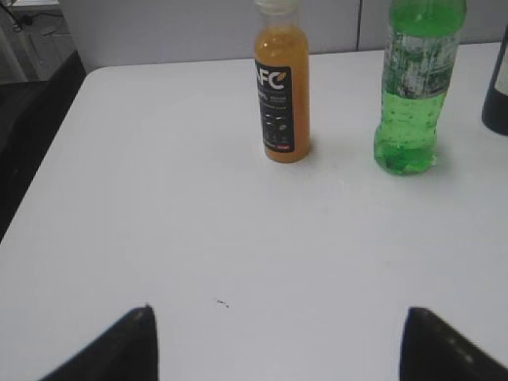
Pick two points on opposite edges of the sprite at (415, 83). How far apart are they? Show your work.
Real size ≈ 5.7 cm
Opposite edges: (382, 79), (448, 87)
Size in the image = √((448 − 382)² + (87 − 79)²) = 66 px
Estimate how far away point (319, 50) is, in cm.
68.4
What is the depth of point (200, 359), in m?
0.367
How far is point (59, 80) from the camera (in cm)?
66.3
